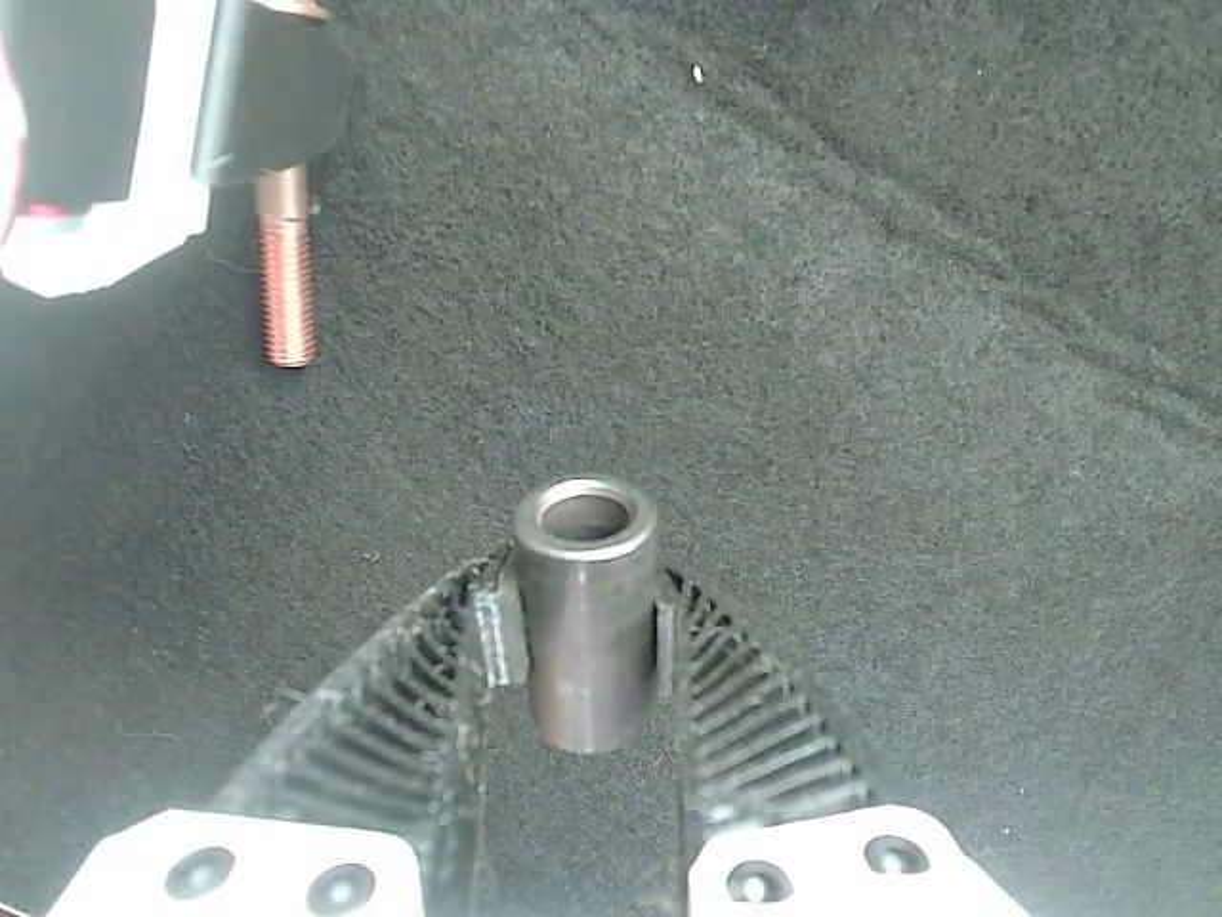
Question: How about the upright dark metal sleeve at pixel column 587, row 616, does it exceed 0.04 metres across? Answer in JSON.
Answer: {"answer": false}

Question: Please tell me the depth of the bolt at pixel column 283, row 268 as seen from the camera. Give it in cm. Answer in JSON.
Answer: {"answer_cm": 17.8}

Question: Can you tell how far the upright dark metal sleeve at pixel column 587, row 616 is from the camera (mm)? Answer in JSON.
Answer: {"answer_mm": 115}

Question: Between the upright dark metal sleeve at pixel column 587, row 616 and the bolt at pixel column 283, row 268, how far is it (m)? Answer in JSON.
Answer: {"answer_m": 0.110}

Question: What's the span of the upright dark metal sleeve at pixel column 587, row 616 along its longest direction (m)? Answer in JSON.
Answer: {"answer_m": 0.041}

